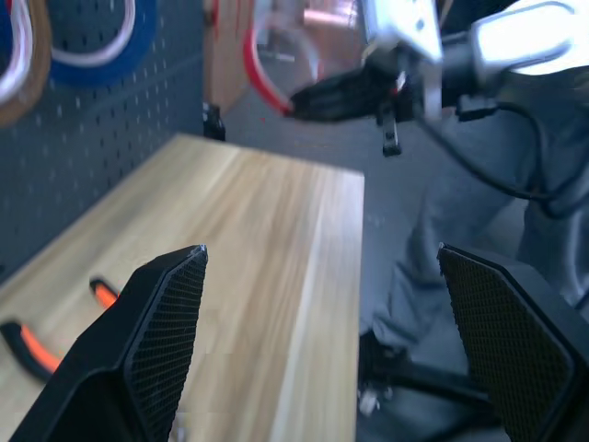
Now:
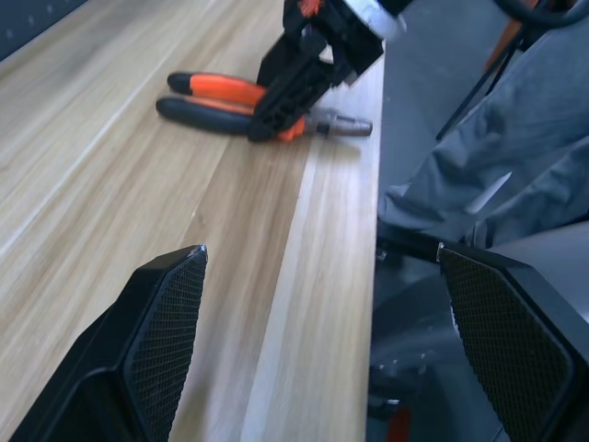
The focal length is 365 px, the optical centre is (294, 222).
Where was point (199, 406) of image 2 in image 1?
out of view
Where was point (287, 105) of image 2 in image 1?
moved
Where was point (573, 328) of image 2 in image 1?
on the gripper
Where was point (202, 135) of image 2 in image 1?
hidden
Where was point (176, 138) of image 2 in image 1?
hidden
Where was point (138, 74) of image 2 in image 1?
hidden
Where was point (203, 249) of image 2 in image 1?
on the gripper
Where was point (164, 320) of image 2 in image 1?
on the gripper
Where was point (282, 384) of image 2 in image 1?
out of view
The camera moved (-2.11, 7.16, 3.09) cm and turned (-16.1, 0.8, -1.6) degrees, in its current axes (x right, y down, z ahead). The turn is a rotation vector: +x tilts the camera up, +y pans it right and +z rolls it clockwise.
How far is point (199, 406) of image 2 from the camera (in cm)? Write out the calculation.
Same point in image 1: out of view, so can't triangulate
Depth by eye: about 15.5 cm
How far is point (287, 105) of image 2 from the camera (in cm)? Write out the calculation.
Same point in image 1: it moved, so can't triangulate
Depth by eye: about 23.2 cm
